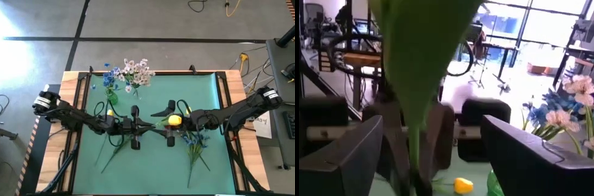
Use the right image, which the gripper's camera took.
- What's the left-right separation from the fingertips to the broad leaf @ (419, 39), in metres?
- 0.010 m left.
